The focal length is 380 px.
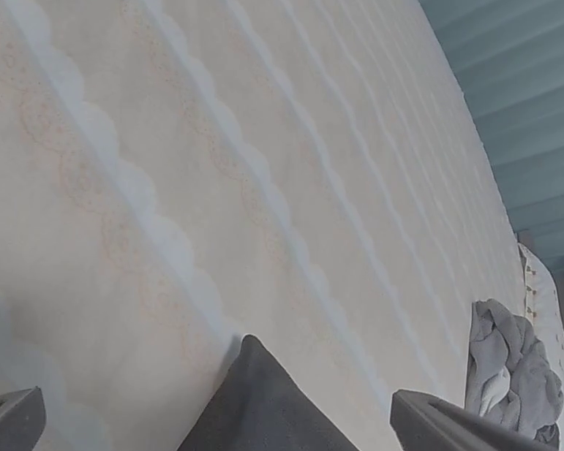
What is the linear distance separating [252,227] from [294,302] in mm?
51

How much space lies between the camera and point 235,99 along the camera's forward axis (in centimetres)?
21.8

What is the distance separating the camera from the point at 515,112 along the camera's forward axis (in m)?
1.336

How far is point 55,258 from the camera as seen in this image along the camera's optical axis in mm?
120

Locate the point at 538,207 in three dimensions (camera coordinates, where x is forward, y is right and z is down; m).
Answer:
(1.507, 1.108, -0.068)

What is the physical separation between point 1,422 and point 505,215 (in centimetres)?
135.8

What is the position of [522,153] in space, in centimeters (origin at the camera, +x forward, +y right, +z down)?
(140.1, 96.5, -27.4)

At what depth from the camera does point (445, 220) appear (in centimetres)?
51.7

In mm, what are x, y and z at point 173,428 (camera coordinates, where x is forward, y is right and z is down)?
(142, -42, 85)

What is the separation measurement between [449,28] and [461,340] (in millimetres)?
1255

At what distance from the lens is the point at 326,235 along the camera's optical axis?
0.859 ft

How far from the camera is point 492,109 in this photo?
1370mm

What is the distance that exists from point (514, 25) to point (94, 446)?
1606 mm

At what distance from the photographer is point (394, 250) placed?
1.145ft

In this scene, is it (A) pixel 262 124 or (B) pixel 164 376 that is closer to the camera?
(B) pixel 164 376

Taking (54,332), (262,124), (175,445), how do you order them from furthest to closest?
(262,124) > (175,445) > (54,332)

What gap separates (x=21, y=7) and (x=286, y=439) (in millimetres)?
236

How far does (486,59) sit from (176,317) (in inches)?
60.51

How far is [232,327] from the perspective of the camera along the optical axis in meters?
0.179

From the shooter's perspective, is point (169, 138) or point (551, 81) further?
point (551, 81)

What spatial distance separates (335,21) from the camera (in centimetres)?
38.1

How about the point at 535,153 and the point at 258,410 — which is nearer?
the point at 258,410

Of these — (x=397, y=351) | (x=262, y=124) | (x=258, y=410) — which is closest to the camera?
(x=258, y=410)
